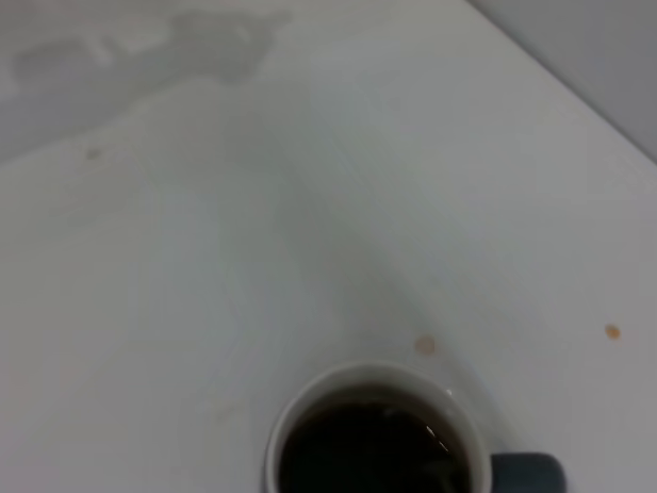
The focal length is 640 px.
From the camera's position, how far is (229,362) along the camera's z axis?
0.340 meters

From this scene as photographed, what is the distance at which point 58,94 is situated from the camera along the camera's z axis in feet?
1.474

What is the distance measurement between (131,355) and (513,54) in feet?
1.116

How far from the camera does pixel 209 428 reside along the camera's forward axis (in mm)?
321

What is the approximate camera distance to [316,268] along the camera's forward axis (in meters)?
0.372

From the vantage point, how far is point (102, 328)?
1.150 feet

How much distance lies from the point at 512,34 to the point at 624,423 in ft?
0.955

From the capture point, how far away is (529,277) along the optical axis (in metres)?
0.371

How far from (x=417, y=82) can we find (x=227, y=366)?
24.8 centimetres

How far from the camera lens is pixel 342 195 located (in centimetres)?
40.3

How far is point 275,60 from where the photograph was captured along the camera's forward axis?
47.3 cm

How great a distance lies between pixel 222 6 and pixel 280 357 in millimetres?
300

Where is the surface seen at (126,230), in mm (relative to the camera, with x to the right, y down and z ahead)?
(-120, -9, 386)

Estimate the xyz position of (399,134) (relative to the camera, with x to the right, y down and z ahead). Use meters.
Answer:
(0.048, -0.075, 0.433)

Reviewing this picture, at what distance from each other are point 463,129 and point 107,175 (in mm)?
235

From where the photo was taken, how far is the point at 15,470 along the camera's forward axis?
309 mm

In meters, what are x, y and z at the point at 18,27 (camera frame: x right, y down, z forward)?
(-0.231, -0.164, 0.489)

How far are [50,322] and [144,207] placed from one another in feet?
0.284
